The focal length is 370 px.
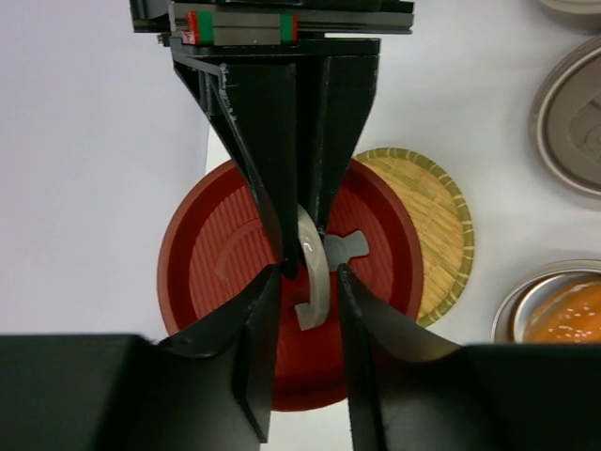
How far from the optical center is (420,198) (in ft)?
1.103

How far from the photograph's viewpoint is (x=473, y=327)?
315 mm

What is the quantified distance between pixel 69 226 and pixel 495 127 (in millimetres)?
502

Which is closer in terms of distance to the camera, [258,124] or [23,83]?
[258,124]

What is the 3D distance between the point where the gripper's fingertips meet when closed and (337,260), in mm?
16

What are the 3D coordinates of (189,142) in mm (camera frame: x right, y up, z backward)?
(-184, 133, -580)

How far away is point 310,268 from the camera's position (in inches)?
5.32

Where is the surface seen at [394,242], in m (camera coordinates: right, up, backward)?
(0.039, -0.007, -0.161)

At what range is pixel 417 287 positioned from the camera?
15.2 centimetres

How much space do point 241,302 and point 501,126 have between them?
28.8cm

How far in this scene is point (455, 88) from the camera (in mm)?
327

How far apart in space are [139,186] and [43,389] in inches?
21.65

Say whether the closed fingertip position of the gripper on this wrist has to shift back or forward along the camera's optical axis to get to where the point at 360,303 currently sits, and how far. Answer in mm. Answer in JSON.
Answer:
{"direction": "back", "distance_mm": 49}

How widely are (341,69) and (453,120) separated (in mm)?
250

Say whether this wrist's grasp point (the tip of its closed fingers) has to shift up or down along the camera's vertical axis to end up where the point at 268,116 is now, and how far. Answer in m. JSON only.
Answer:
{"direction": "up", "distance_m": 0.053}

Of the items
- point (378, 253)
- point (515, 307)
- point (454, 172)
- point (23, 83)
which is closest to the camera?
point (378, 253)

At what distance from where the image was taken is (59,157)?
454 millimetres

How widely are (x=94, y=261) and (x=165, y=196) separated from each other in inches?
5.35

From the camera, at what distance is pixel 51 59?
435 mm

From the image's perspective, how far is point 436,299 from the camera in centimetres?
32.1

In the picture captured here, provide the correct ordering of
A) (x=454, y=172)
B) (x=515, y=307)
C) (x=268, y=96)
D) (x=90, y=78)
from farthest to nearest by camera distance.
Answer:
(x=90, y=78)
(x=454, y=172)
(x=515, y=307)
(x=268, y=96)

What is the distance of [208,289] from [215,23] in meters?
0.108

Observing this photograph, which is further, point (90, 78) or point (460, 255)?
point (90, 78)

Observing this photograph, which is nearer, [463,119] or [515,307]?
[515,307]

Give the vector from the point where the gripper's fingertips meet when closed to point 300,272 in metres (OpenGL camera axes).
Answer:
(-0.003, 0.000, 0.000)

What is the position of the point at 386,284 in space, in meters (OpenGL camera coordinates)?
(0.035, -0.025, -0.160)

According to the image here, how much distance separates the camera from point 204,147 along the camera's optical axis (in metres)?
0.600
